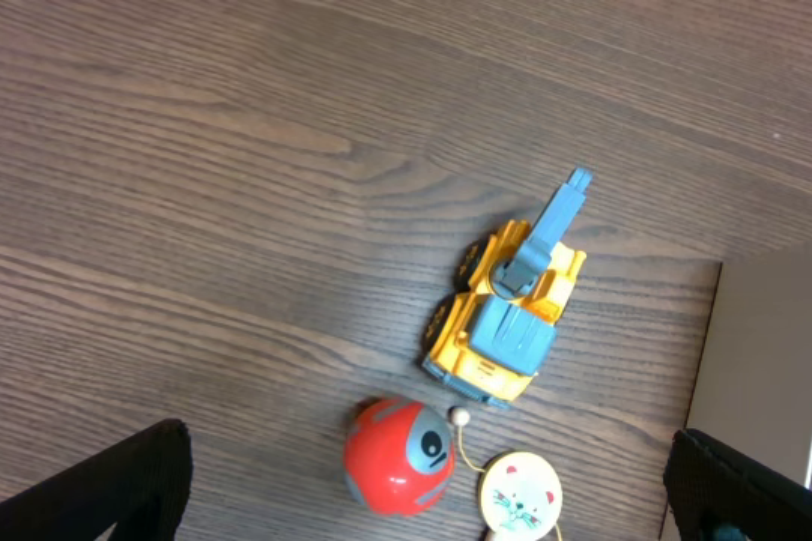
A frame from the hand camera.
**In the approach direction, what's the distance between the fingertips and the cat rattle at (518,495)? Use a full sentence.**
Looking down the gripper's axis, the fingertips are behind the cat rattle at (518,495) by 0.126 m.

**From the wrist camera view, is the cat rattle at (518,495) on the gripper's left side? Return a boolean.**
false

